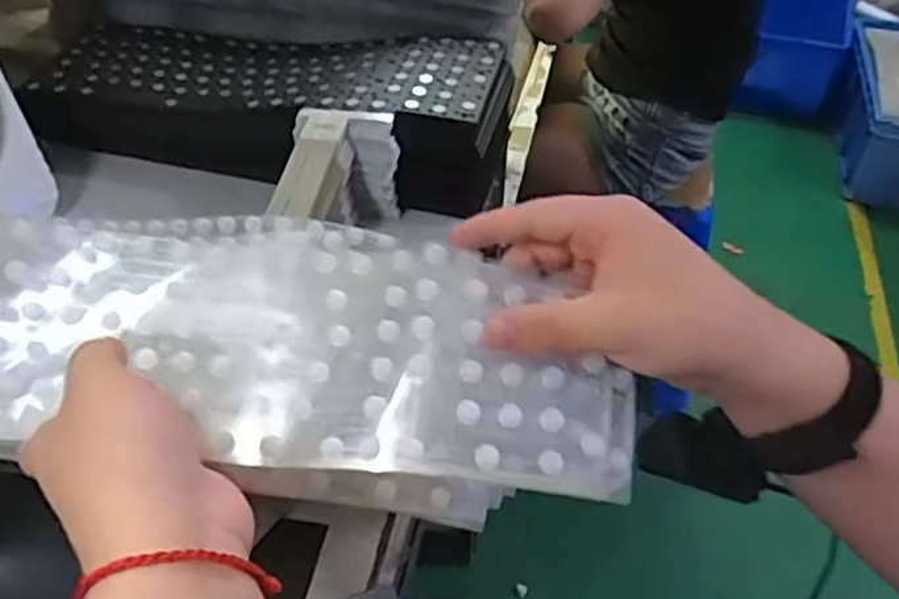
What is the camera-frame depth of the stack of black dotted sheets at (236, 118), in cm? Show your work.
Edge pixels: (18, 94), (507, 130)
True size parallel to the image plane ≈ 39.3 cm
Size in the image = √((507 − 18)² + (130 − 94)²) = 490 px
Focal length ≈ 780 px
Distance = focal length × true size ÷ size in the image = 780 × 39.3 ÷ 490 = 62.6 cm
